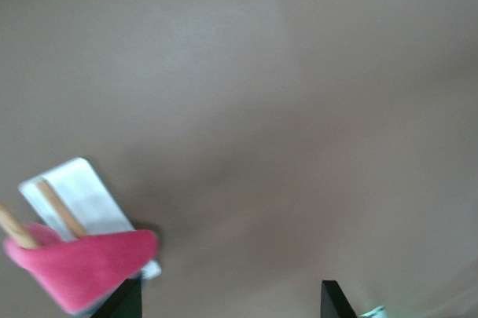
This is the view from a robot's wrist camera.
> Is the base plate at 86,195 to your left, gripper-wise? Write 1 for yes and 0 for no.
1
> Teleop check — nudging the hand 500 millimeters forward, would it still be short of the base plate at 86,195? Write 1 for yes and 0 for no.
0
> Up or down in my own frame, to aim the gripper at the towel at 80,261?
down
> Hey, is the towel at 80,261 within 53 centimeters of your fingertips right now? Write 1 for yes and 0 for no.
1
